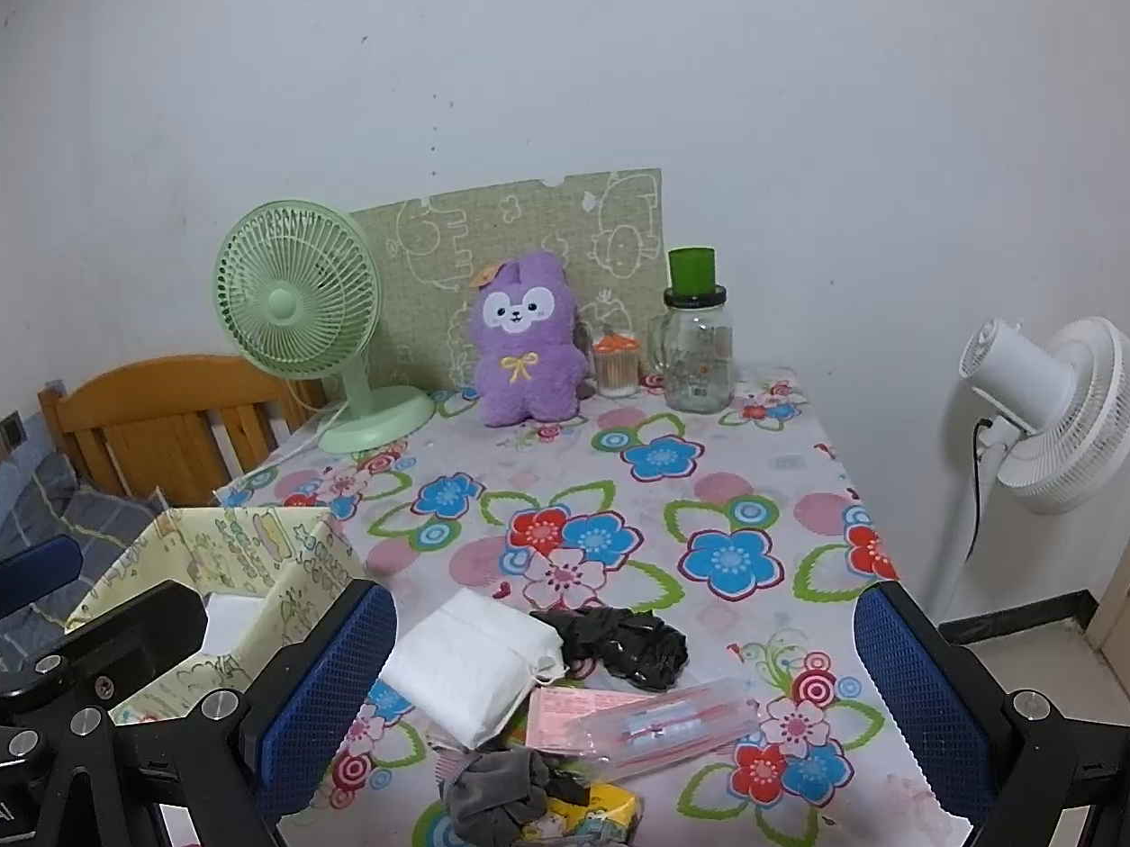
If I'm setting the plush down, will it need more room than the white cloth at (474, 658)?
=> yes
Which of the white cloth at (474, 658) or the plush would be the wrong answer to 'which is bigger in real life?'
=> the white cloth
